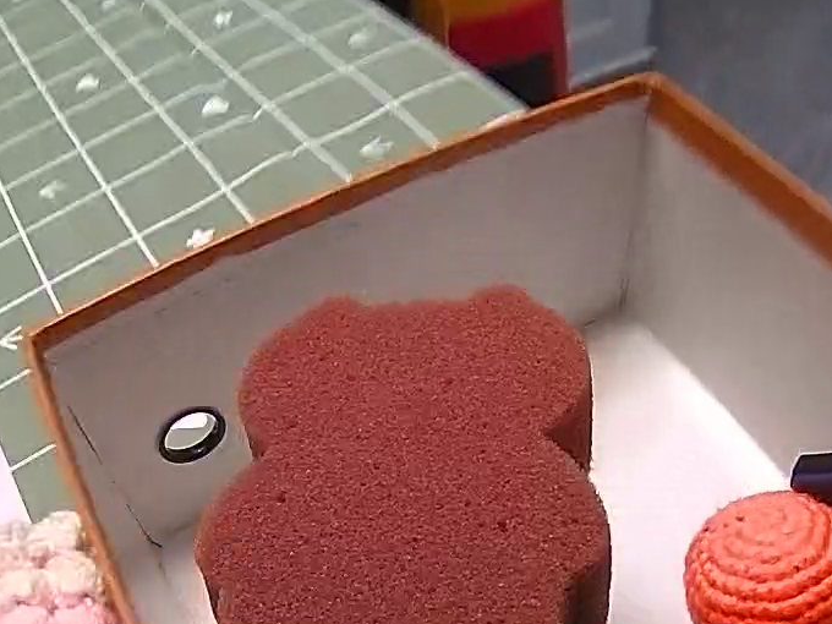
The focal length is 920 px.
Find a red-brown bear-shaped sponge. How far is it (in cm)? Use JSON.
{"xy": [405, 564], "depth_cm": 14.9}
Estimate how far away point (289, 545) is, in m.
0.155
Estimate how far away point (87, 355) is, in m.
0.242
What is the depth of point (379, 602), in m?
0.145
